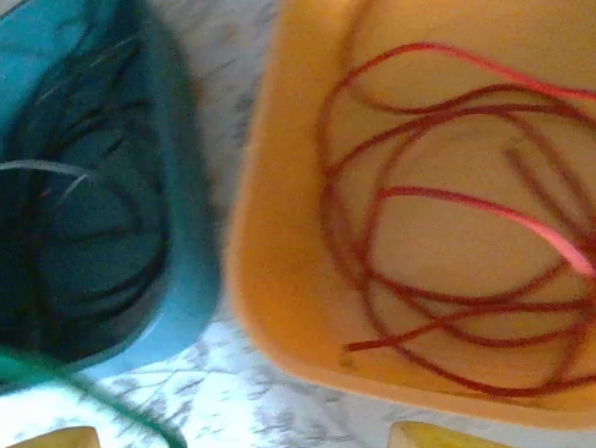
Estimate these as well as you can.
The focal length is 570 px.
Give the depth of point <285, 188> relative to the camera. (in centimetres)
approx. 26.0cm
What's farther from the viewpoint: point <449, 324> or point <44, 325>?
point <44, 325>
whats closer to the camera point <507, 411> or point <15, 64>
point <507, 411>
